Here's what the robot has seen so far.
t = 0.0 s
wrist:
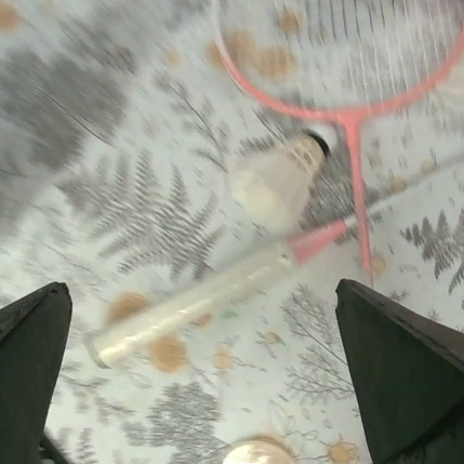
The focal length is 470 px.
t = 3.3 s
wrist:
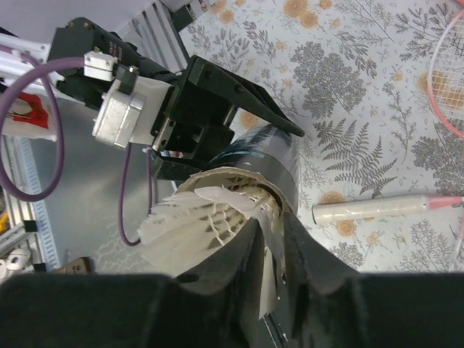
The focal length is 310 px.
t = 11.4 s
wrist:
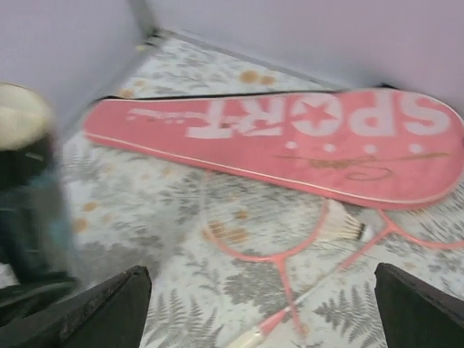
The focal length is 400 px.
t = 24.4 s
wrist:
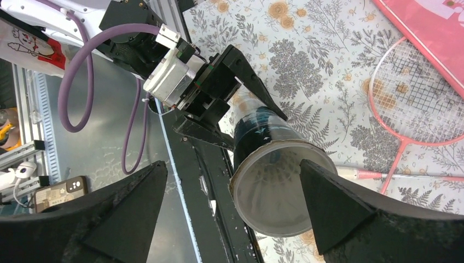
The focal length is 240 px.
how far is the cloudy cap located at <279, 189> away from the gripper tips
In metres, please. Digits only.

0.045

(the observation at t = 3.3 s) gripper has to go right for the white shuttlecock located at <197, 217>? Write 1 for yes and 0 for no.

0

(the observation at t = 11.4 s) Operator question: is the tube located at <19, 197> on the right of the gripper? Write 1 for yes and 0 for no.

0

